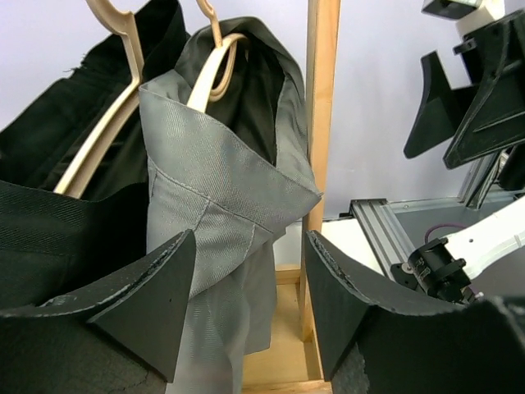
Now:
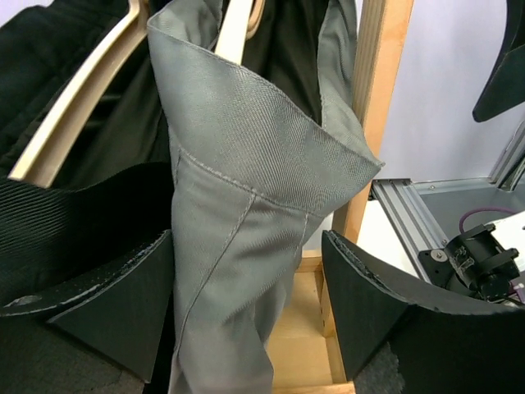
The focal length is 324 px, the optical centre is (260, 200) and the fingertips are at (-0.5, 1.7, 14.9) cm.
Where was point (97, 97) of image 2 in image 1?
[108, 144]
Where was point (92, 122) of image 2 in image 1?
[104, 162]
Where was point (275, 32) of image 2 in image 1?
[241, 99]
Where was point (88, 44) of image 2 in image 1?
[99, 104]
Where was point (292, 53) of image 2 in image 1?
[254, 114]
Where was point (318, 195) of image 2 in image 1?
[263, 210]
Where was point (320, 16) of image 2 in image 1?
[278, 87]
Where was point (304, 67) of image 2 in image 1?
[263, 124]
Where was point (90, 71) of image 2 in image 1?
[105, 125]
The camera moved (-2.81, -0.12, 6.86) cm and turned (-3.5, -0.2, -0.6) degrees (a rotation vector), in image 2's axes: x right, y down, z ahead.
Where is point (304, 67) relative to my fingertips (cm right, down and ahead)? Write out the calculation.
In image 1: (263, 124)
Lens distortion: small
Corrected for the turn = (263, 124) rotated by (3.5, 0.2, 0.6) degrees = (265, 103)
Parallax in x = 265 - 304 = -39 px
Pixels from centre = 265 - 260 = 5 px
Depth = (focal length * move right - pixels from centre * move ahead) / parallax = (324 * (-2.81) - 5 * 6.86) / (-39) = (-910.44 - 34.3) / (-39) = -944.74 / (-39) = 24.2 cm
Right of the camera = (x - centre x) * depth / focal length = (304 - 260) * 24.2 / 324 = 3.3 cm
Down from the camera = (y - centre y) * depth / focal length = (67 - 200) * 24.2 / 324 = -9.9 cm
Offset = (right, down, depth) - fingertips = (3.3, -9.9, 24.2) - (-0.5, 1.7, 14.9) = (3.8, -11.6, 9.3) cm
Between the fingers? no
